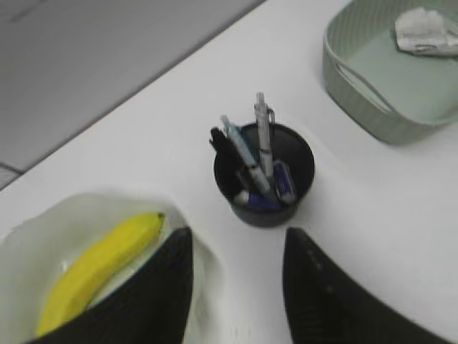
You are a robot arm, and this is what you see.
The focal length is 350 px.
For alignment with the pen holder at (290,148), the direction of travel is right.
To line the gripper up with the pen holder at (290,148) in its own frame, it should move 47 millimetres right and 22 millimetres down.
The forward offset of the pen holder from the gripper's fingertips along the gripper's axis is 180 millimetres.
